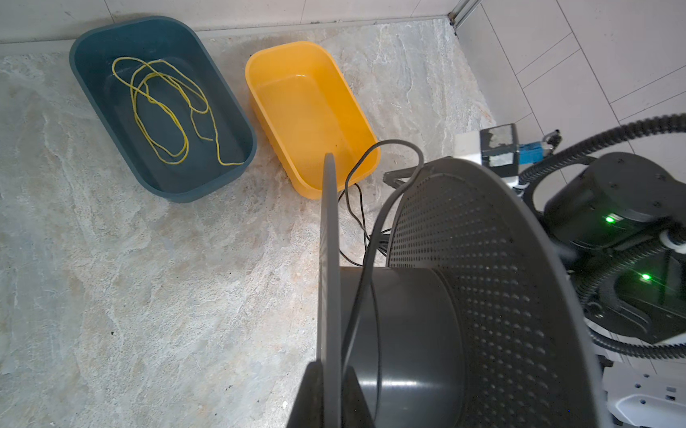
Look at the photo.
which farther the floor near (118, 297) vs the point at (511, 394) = the floor near (118, 297)
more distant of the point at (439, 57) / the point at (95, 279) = the point at (439, 57)
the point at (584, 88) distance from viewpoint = 62.2 centimeters
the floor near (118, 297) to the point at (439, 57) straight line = 79.6 centimeters
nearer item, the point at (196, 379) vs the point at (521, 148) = the point at (521, 148)
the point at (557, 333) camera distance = 7.9 centimeters
